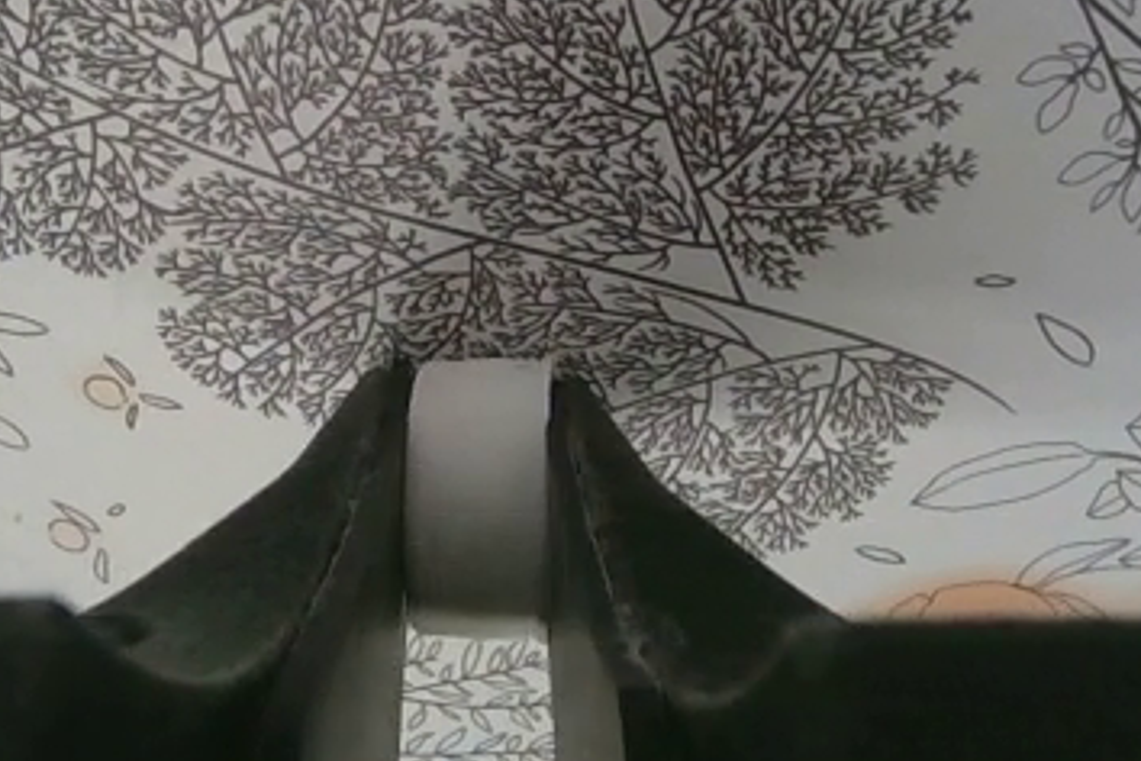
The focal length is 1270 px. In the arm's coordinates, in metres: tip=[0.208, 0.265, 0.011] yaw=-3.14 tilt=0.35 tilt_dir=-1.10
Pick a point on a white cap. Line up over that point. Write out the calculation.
White cap: at (481, 494)
Spot straight below the gripper: (478, 399)
Gap right in the image: about 0.004 m
Gap up in the image: about 0.002 m
Image right, in the arm's axes = (cos(yaw), sin(yaw)) = (cos(-3.14), sin(-3.14)) = (-1.000, -0.002)
Image up, in the arm's axes = (-sin(yaw), cos(yaw)) = (0.002, -1.000)
Move = gap right * image right + gap up * image up = 0.004 * (-1.000, -0.002) + 0.002 * (0.002, -1.000) = (-0.004, -0.002) m
New position = tip + move = (0.208, 0.265) + (-0.004, -0.002) = (0.204, 0.263) m
Distance to move = sqrt((-0.004)^2 + (-0.002)^2) = 0.004 m
Lined up before the move (within 0.02 m)? 0.004 < 0.02, so yes
